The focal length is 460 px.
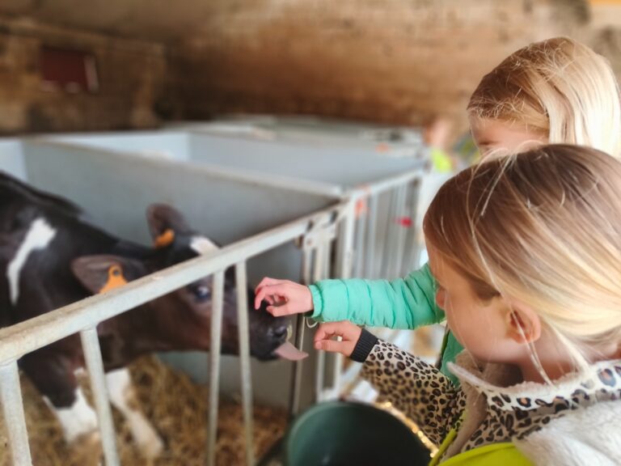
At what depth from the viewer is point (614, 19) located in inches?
103

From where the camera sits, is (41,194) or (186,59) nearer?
(41,194)

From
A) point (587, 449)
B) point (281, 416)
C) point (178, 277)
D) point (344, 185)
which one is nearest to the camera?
point (587, 449)

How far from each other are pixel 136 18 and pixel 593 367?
4.31 meters

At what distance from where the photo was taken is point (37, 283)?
1222 mm

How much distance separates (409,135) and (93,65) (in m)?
2.86

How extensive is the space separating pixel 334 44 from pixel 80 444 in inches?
130

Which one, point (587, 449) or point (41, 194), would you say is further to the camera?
point (41, 194)

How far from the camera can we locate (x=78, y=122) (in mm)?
4070

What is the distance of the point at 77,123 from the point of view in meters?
4.06

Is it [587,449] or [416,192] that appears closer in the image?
[587,449]

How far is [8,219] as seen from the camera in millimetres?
1361

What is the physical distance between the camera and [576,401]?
467 mm

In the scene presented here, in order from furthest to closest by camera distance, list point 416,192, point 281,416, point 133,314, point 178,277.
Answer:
1. point 416,192
2. point 281,416
3. point 133,314
4. point 178,277

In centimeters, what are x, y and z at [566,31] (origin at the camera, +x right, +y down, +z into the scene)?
(155, -122, 278)

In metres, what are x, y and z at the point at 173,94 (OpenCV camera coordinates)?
(-1.46, -1.48, 4.90)

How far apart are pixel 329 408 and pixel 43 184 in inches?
62.0

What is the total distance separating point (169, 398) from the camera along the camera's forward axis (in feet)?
4.77

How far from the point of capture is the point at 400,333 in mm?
1913

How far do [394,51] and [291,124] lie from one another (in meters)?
0.96

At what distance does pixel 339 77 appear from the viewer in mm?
3879

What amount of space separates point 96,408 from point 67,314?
17cm

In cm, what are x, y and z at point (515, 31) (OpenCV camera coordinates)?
(135, -133, 303)
